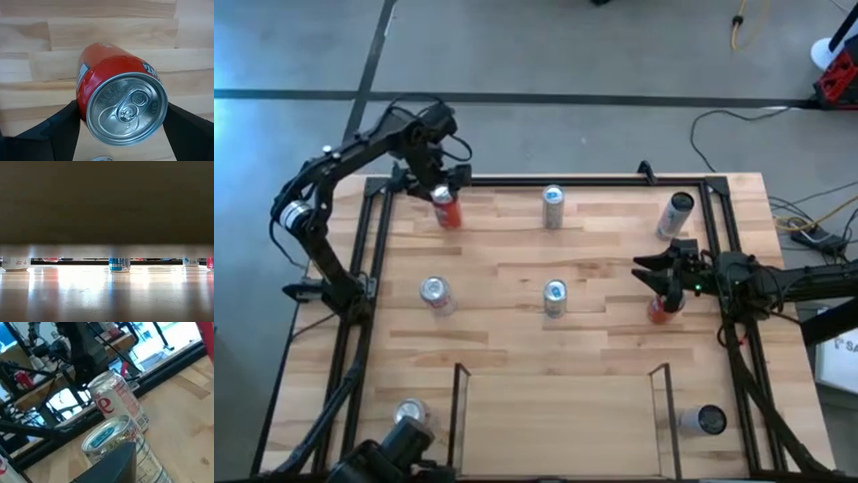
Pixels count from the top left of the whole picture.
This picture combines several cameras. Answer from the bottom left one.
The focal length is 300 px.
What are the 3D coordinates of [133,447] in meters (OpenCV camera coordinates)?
(0.009, 0.015, 0.101)

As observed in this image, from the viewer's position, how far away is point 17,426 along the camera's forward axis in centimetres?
73.5

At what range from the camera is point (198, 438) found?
430 millimetres

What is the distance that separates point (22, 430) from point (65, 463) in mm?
150

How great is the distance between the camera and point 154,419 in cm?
57.6

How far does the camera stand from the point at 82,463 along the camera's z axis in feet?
1.965

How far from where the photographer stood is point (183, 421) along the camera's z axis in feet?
1.651

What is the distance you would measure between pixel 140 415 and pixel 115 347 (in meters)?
1.309

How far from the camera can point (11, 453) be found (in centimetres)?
80.9

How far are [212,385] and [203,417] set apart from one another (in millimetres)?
109

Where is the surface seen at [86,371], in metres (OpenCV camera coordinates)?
(-0.042, -0.069, 0.694)

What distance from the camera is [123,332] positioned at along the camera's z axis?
1.916m

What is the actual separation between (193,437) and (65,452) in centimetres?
34.5

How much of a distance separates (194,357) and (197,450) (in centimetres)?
37.5

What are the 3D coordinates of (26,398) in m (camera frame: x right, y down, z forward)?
(-0.421, -0.019, 1.727)

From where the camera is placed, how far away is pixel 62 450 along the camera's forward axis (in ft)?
2.379

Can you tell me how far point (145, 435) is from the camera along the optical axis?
21.30 inches
